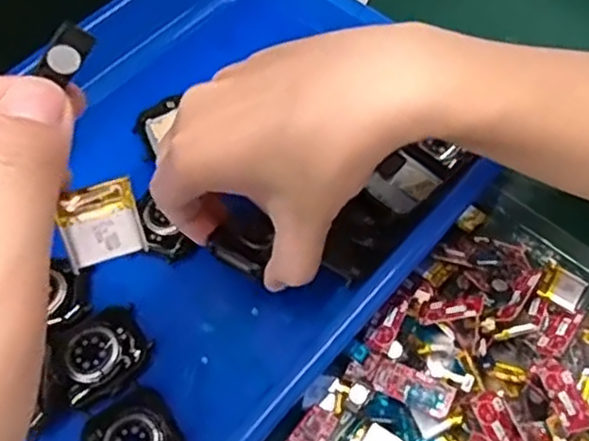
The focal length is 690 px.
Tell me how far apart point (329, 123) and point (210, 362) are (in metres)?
0.14

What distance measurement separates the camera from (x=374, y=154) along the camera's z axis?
0.26m

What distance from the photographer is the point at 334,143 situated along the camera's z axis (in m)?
0.25

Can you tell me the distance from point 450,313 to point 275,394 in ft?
0.29

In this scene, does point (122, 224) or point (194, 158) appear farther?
point (194, 158)

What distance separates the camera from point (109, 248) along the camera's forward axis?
7.15 inches

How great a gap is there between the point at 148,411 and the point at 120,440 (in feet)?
0.05

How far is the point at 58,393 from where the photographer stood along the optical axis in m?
0.32

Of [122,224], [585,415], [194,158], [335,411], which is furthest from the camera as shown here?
[335,411]

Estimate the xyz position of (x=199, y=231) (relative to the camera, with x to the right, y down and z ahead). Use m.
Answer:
(-0.042, 0.004, 0.328)

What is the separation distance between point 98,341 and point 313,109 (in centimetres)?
15.6

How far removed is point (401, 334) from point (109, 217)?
0.597 ft

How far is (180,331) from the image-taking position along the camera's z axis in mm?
337

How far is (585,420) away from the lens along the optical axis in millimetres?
290

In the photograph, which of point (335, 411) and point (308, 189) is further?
point (335, 411)

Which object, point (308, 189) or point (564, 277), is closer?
point (308, 189)

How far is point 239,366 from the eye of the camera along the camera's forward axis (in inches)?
13.02

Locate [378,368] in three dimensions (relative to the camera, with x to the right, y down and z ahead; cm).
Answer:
(3.9, 6.6, 31.9)

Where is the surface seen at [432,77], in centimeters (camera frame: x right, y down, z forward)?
(5.2, -5.4, 25.0)

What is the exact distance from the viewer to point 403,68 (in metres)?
0.25

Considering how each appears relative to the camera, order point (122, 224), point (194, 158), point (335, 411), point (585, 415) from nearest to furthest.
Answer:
point (122, 224)
point (194, 158)
point (585, 415)
point (335, 411)

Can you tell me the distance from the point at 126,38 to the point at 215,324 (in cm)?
21.2

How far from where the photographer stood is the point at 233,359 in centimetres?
33.2
